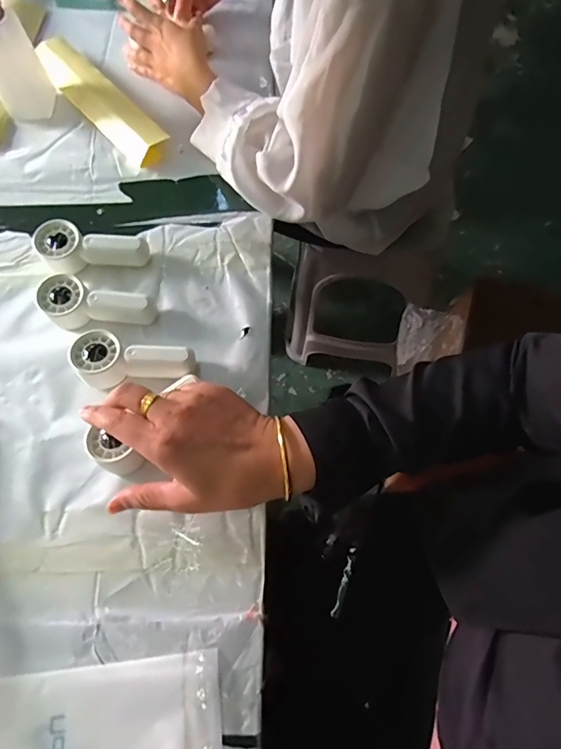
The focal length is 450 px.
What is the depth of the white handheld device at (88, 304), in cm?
44.2
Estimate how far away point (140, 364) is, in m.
0.408
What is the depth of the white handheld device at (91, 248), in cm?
47.1
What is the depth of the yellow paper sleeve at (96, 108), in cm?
56.8
